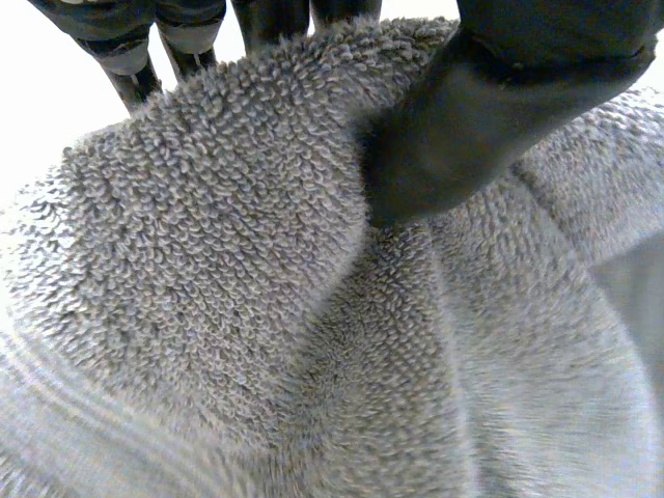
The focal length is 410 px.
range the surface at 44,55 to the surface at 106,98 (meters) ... 0.10
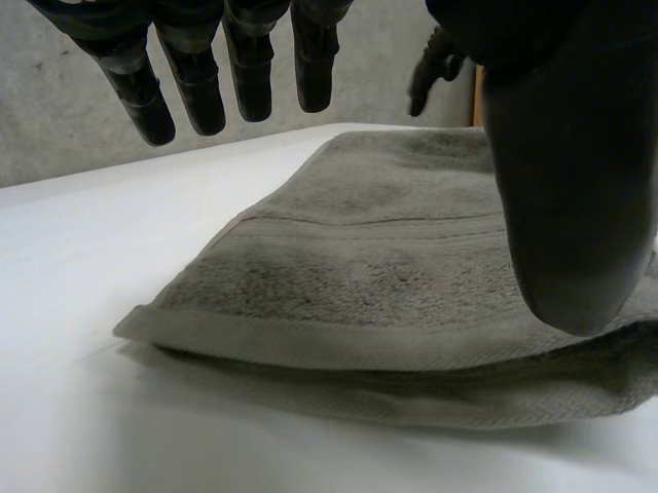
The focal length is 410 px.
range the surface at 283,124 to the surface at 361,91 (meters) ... 0.24
